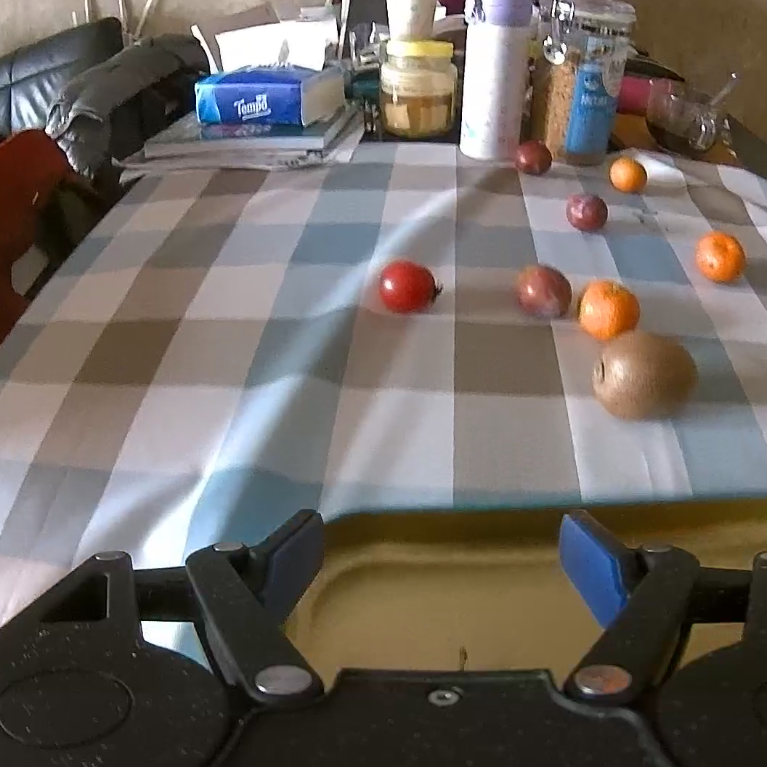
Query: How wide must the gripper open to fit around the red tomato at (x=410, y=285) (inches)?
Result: 1.5
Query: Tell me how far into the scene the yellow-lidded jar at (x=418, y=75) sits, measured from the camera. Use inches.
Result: 20.6
